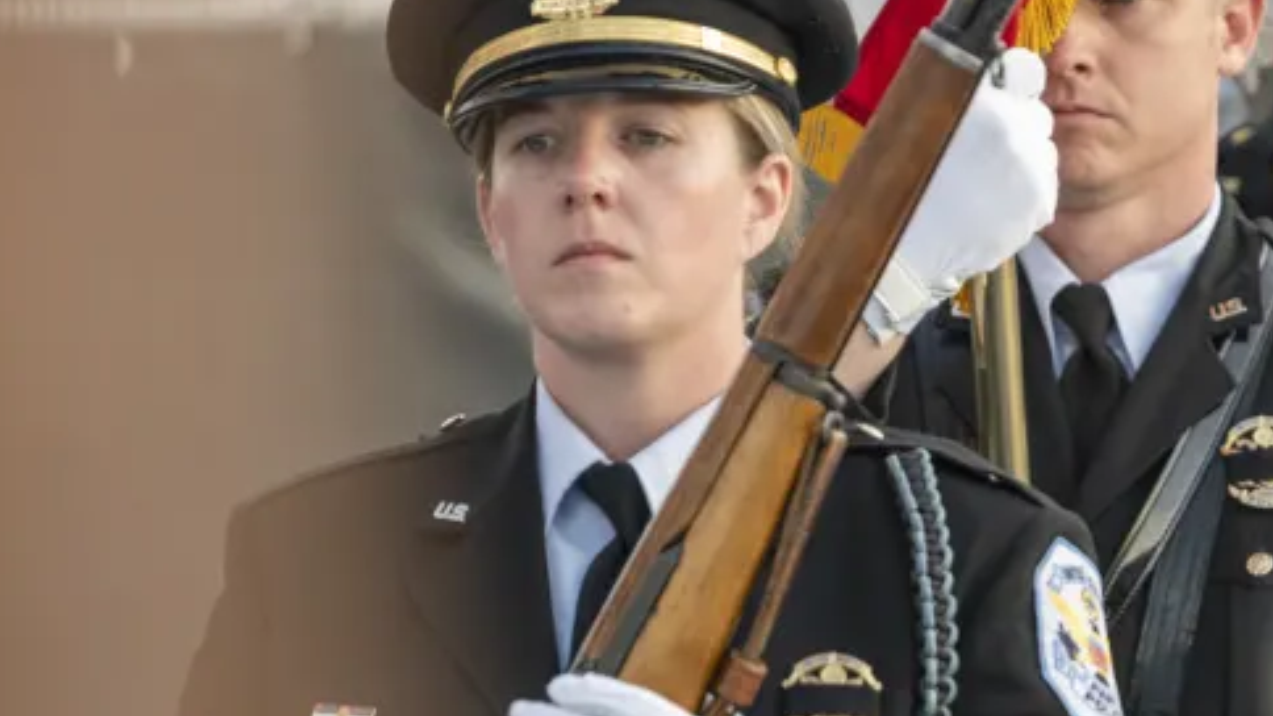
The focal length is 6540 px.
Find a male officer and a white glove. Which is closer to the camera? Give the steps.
Male officer: pixel (1205, 417), depth: about 433.9 cm
White glove: pixel (974, 196), depth: about 377.0 cm
Compare the depths: 377.0 < 433.9
Answer: white glove
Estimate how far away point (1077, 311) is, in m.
4.377
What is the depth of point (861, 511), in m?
3.635
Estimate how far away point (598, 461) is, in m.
3.669
